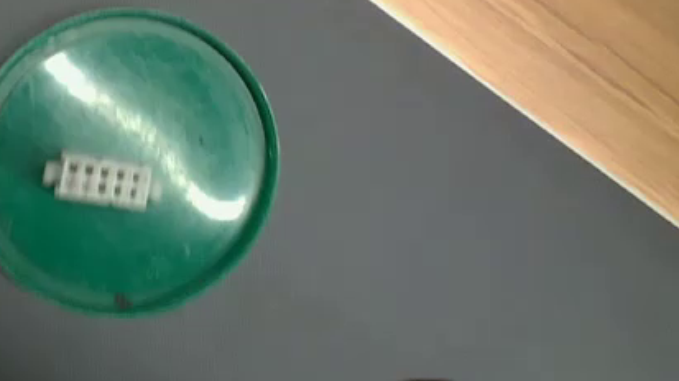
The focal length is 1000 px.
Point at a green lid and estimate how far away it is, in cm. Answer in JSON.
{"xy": [124, 146], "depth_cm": 28.9}
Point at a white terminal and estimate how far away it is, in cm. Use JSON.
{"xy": [83, 179], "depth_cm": 28.3}
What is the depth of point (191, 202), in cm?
29.4
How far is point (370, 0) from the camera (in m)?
0.312
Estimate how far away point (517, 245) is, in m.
0.322
